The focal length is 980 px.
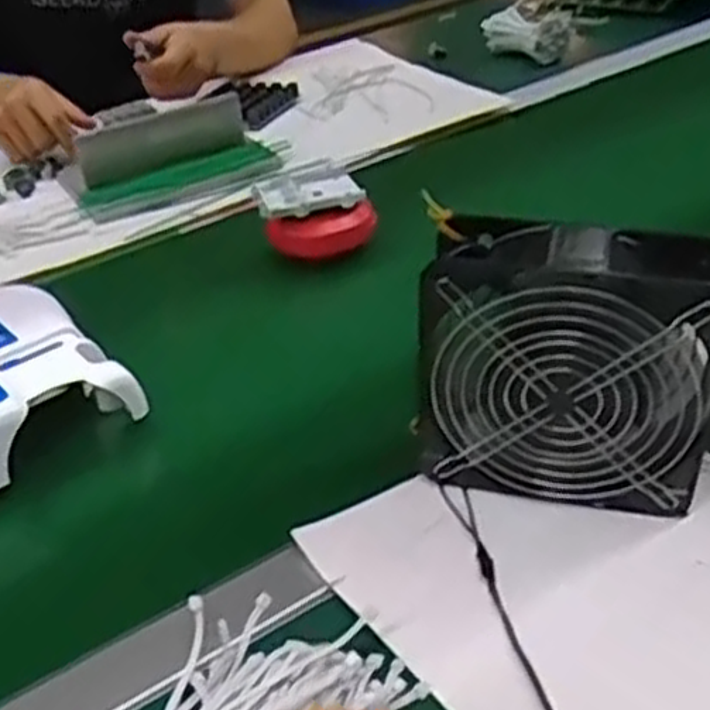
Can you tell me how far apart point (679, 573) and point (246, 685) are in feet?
0.754

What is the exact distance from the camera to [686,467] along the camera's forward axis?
528 mm

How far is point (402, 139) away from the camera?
98.5cm

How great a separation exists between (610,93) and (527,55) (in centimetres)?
10.7

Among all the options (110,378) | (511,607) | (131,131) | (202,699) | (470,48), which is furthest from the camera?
(470,48)

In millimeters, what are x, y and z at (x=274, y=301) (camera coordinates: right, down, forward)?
(-67, -45, 817)

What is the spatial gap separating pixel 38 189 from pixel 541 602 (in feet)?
2.294

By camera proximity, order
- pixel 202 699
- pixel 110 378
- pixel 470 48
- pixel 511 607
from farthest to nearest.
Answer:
1. pixel 470 48
2. pixel 110 378
3. pixel 511 607
4. pixel 202 699

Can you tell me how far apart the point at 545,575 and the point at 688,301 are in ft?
0.508

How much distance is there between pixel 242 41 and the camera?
1.296 m

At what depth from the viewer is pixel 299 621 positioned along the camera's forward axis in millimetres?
497

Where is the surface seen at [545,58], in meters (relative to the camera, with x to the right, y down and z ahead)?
(0.219, -0.342, 1.153)

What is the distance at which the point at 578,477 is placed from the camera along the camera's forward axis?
53.9 cm

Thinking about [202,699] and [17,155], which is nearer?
[202,699]

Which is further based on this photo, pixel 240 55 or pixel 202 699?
pixel 240 55

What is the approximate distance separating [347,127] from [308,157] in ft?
0.239

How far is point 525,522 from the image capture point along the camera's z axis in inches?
21.22

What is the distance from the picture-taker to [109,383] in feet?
2.042

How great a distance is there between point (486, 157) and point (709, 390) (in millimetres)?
665

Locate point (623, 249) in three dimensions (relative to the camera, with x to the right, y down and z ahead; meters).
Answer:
(0.132, -0.052, 0.492)

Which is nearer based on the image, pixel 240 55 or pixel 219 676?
pixel 219 676

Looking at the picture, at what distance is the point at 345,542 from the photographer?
20.76 inches

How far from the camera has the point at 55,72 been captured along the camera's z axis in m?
1.264
